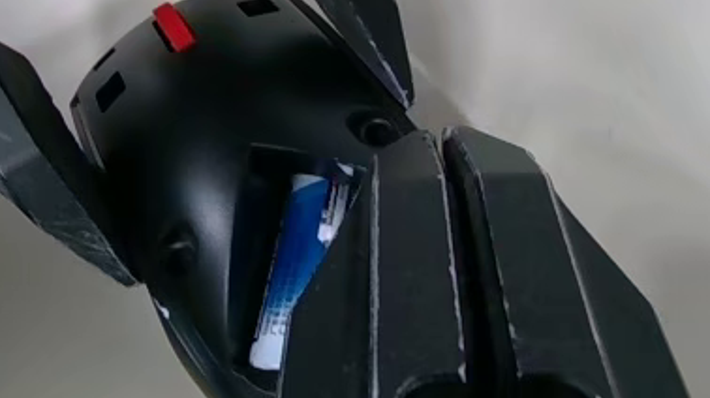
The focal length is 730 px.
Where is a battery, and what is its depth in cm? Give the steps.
Location: (299, 260)
Opposite edges: (273, 369), (324, 177)
Apparent size = sqrt((324 - 273)^2 + (369 - 177)^2) = 199 px
True size: about 3.3 cm
Distance = focal length * true size / apparent size = 730 * 3.3 / 199 = 12.1 cm
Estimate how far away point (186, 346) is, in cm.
12.3
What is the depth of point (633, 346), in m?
0.062
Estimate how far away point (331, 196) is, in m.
0.128
